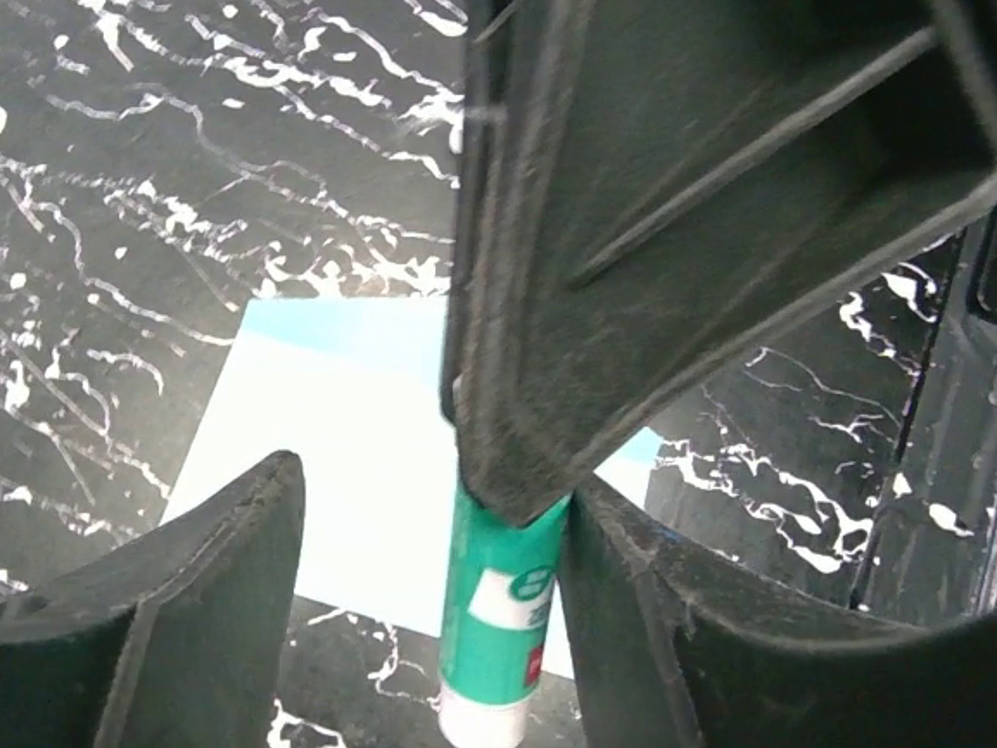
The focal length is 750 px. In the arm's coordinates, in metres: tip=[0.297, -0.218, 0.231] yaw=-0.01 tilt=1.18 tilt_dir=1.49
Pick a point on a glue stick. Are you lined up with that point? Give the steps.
Glue stick: at (503, 622)
Going straight down, the gripper lands at: (423, 467)
Gap right in the picture: about 0.010 m
Gap up in the picture: about -0.030 m
Picture right, in the arm's axes = (cos(yaw), sin(yaw)) = (cos(-0.01), sin(-0.01)) = (1.000, -0.010)
Picture up, in the arm's axes = (-sin(yaw), cos(yaw)) = (0.010, 1.000)
Move = gap right * picture right + gap up * picture up = 0.010 * (1.000, -0.010) + (-0.030) * (0.010, 1.000) = (0.010, -0.030) m
New position = tip + move = (0.297, -0.218) + (0.010, -0.030) = (0.307, -0.248) m
Length of the move = sqrt(0.010^2 + (-0.030)^2) = 0.032 m
Lined up (within 0.02 m)? 0.032 >= 0.02, so no
